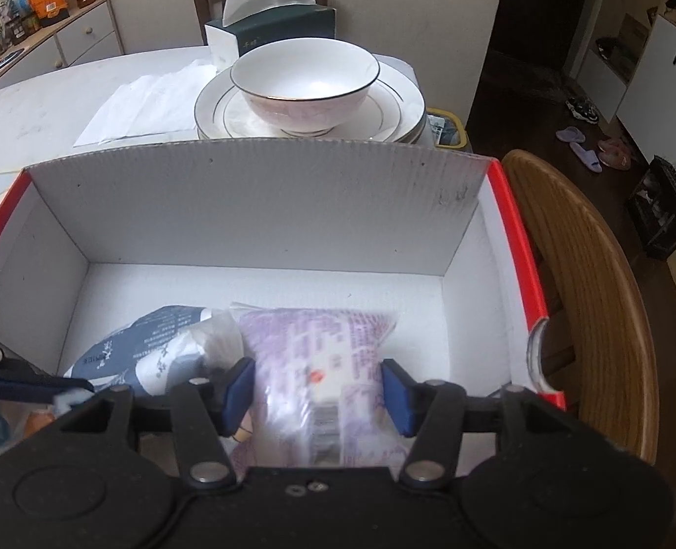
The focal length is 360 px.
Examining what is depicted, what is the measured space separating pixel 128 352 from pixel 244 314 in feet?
0.212

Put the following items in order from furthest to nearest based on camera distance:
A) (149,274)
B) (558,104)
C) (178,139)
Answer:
(558,104)
(178,139)
(149,274)

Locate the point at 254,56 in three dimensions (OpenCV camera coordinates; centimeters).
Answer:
(-6.9, -18.8, 26.9)

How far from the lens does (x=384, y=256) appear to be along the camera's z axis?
238mm

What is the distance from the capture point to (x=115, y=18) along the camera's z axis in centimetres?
91.1

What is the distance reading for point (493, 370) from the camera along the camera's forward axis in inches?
6.11

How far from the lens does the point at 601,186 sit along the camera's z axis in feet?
4.936

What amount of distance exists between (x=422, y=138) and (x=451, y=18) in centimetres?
92.4

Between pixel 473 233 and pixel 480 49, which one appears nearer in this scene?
pixel 473 233

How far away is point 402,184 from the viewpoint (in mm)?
187

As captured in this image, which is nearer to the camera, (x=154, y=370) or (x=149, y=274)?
(x=154, y=370)

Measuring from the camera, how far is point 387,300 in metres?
0.245

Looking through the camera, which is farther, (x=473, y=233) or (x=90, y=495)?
(x=473, y=233)

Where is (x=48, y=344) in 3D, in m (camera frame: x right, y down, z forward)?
(-0.200, 0.048, 0.193)

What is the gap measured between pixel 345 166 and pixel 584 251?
0.234m

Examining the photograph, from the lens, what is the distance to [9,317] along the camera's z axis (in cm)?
15.3

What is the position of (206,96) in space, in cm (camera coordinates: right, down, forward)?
(-12.1, -16.8, 29.8)

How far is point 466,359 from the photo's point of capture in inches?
7.64

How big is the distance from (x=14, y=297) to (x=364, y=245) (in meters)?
0.228

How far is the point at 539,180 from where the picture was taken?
31.1 cm

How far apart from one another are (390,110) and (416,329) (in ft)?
0.627

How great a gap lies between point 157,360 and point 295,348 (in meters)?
0.061

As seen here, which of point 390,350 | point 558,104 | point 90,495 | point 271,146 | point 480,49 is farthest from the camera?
point 558,104
